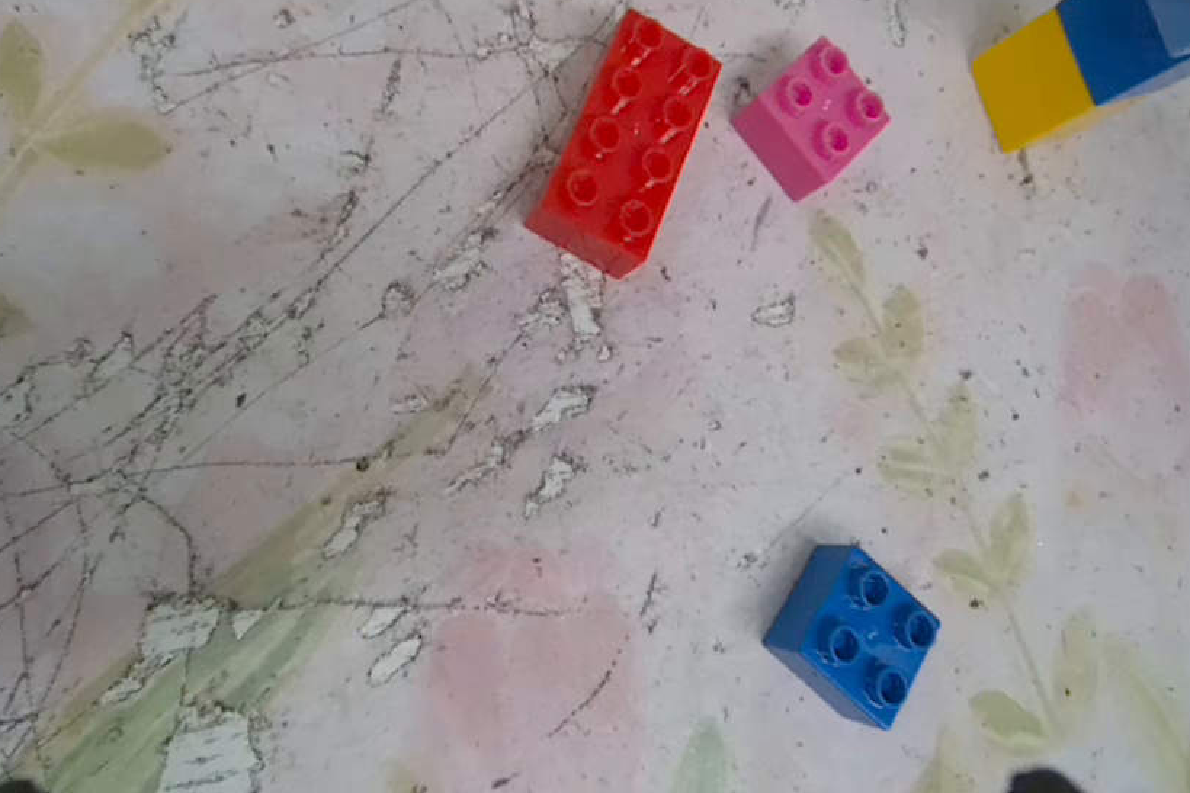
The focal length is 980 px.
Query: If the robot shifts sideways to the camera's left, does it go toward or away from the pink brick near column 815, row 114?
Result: away from
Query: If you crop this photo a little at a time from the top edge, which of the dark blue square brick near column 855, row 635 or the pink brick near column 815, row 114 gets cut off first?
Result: the pink brick
